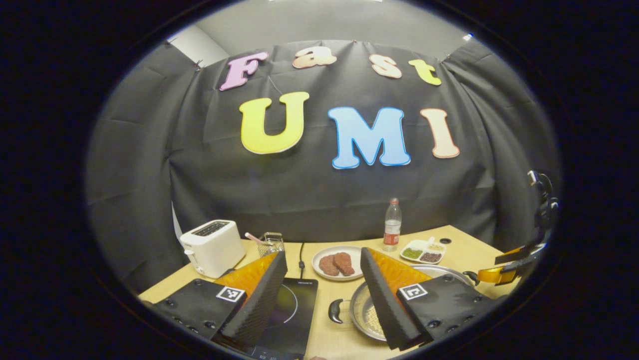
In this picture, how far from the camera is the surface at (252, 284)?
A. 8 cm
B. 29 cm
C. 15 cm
A
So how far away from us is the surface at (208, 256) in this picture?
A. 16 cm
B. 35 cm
B
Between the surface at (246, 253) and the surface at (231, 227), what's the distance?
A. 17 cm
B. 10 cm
A
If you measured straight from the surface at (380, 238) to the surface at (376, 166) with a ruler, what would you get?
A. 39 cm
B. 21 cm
A
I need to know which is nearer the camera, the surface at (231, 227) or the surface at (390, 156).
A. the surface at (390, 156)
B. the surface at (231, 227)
B
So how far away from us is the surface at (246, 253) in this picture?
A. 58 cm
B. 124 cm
A
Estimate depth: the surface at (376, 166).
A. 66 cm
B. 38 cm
A
